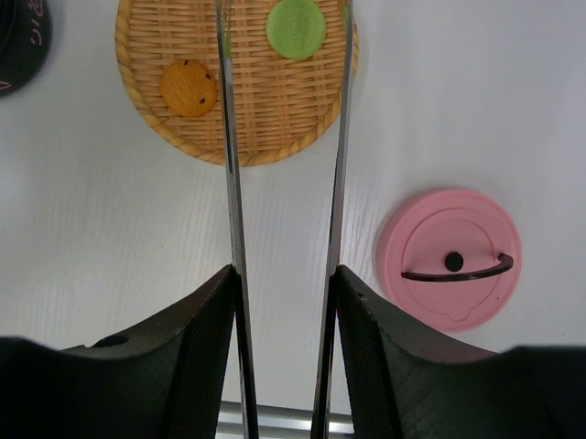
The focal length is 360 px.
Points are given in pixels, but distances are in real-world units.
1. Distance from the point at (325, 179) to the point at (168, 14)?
17.2 cm
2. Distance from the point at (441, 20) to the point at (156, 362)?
33.7 cm
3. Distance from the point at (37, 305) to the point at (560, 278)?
45.4 cm
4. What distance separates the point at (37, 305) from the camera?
28.6 cm
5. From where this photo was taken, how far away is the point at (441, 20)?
29.6 cm
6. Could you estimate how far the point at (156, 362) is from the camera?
6.2 cm
